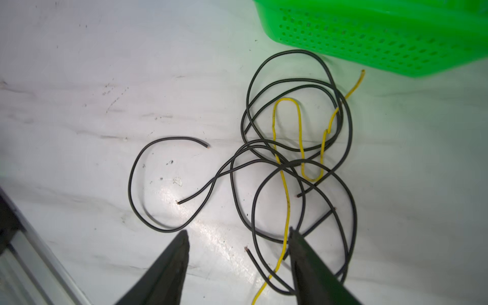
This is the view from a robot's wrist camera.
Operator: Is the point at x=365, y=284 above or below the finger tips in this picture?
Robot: below
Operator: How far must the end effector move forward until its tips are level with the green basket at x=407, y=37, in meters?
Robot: 0.082 meters
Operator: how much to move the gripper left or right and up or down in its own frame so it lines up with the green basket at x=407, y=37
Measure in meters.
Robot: right: 0.122 meters, up: 0.098 meters
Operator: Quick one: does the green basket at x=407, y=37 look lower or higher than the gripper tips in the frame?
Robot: higher
